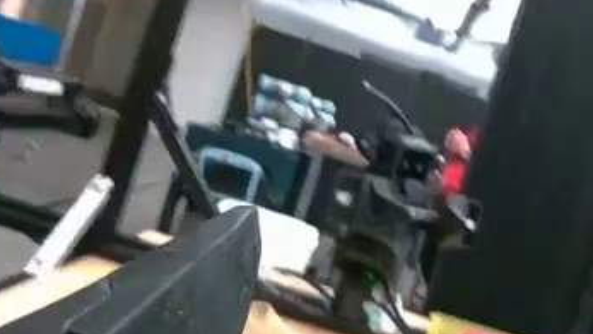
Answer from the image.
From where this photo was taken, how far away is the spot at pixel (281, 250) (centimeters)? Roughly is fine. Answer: around 226 cm
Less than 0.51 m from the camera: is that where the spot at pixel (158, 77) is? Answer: no
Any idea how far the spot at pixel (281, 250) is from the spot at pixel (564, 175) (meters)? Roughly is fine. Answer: around 1.20 m
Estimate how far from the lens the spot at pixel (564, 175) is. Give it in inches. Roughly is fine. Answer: around 55 in
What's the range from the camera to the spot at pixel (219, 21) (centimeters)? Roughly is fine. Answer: around 522 cm
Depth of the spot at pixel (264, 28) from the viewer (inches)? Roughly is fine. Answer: around 202 in
